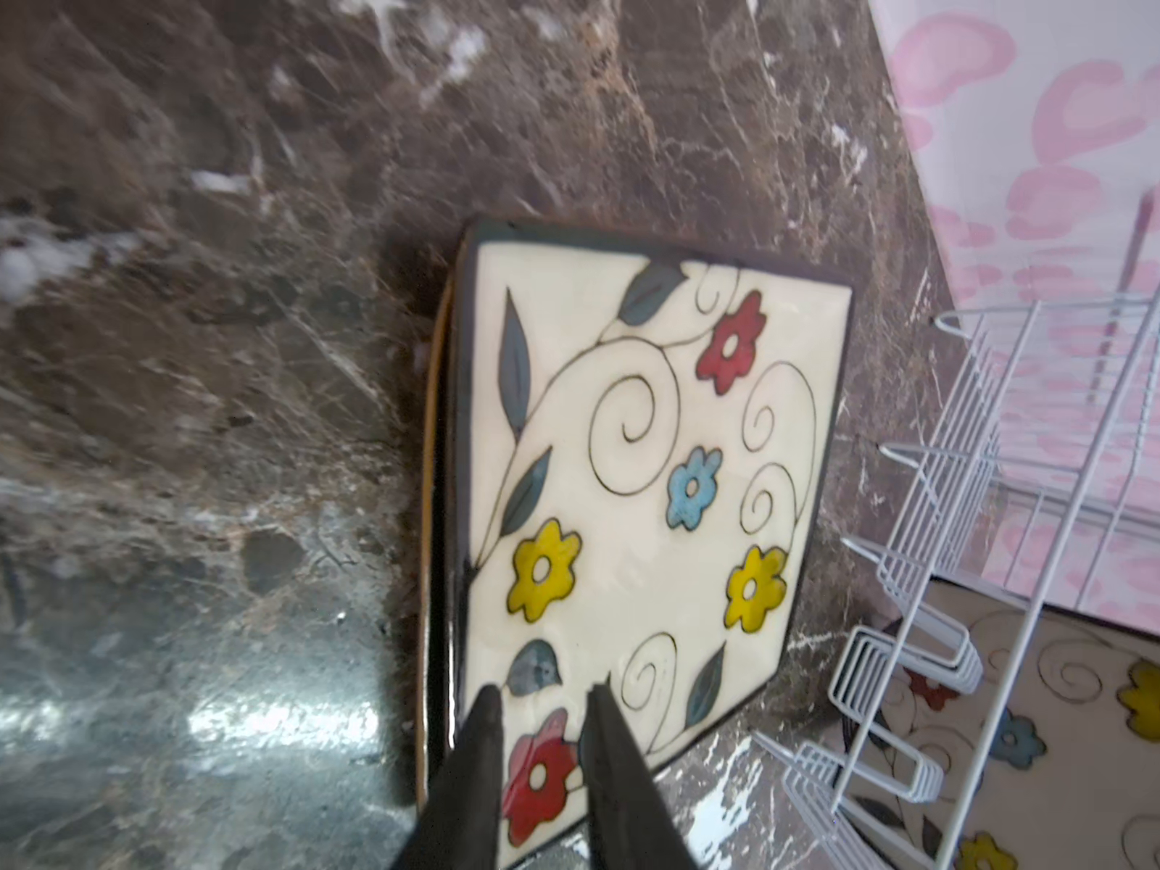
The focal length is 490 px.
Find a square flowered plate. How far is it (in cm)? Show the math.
Position in the image: (635, 367)
Opposite edges: (563, 831), (656, 241)
Apparent span = sqrt((656 - 563)^2 + (831 - 241)^2) = 597 px
Physical span ≈ 20.6 cm
Distance = focal length * physical span / apparent span = 490 * 20.6 / 597 = 16.9 cm
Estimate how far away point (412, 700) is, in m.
0.170
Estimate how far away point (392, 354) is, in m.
0.141
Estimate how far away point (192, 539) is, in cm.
12.1
